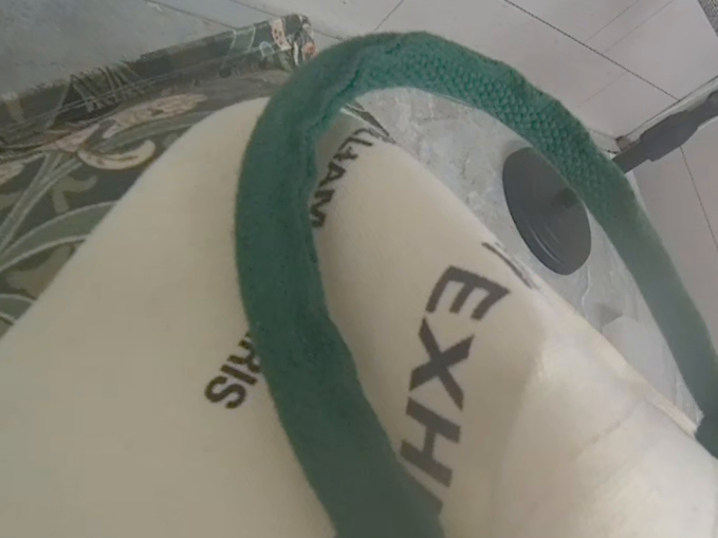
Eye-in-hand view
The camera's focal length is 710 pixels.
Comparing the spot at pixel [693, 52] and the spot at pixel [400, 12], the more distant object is the spot at pixel [693, 52].
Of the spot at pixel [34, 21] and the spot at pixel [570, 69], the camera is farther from the spot at pixel [570, 69].
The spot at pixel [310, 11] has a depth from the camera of five hundred twenty-six millimetres.
